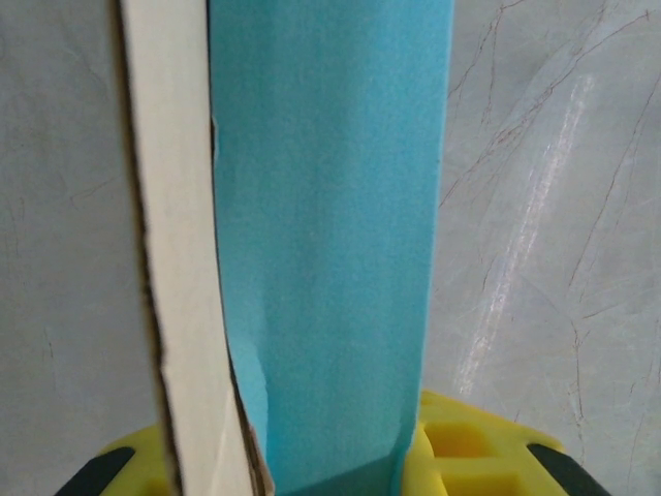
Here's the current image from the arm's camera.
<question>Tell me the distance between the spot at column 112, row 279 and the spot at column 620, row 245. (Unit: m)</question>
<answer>Roughly 0.235 meters.</answer>
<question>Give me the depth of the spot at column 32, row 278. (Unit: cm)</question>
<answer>Roughly 19.6 centimeters.</answer>
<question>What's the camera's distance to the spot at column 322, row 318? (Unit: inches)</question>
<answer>Roughly 2.0 inches.</answer>
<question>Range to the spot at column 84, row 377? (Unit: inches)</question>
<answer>Roughly 8.2 inches.</answer>
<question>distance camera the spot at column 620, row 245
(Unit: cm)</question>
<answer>Roughly 17.9 centimeters.</answer>
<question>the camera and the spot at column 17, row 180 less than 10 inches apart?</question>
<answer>Yes.</answer>
